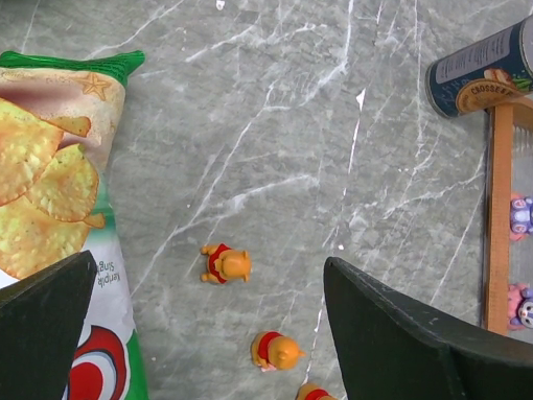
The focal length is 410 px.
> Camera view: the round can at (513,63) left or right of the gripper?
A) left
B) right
B
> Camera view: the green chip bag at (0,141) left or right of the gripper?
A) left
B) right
A
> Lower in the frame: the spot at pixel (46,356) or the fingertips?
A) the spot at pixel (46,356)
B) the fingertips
A
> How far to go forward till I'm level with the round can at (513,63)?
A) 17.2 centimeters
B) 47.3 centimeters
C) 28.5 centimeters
C
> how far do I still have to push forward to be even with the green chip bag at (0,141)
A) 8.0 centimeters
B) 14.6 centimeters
A
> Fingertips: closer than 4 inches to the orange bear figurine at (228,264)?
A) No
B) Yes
A
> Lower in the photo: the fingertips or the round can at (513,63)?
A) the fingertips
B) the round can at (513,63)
A
